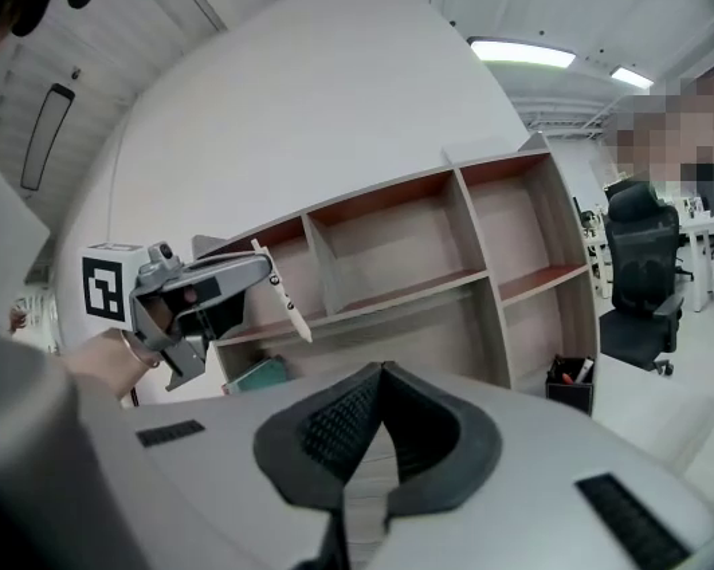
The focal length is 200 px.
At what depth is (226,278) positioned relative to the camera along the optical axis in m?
0.17

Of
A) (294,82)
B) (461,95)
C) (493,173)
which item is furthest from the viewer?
(294,82)

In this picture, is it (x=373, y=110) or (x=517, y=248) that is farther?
(x=373, y=110)

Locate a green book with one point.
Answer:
[267, 376]

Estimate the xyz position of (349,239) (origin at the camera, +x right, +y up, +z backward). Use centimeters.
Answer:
(-1.9, 11.2, -49.1)

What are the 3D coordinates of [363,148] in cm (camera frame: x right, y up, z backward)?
(0.8, 36.3, -46.9)

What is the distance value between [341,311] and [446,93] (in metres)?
0.68

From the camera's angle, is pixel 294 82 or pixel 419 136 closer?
pixel 419 136

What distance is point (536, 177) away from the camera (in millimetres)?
341

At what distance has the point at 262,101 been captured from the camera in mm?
512

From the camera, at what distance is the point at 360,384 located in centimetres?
9.1

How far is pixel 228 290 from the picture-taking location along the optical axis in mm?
177

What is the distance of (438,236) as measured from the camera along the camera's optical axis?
45.3 cm

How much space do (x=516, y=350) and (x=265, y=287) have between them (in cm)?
69.3

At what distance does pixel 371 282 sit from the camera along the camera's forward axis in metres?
0.49

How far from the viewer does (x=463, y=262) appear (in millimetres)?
432

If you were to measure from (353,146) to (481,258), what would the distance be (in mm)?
430

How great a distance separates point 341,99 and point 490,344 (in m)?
0.78
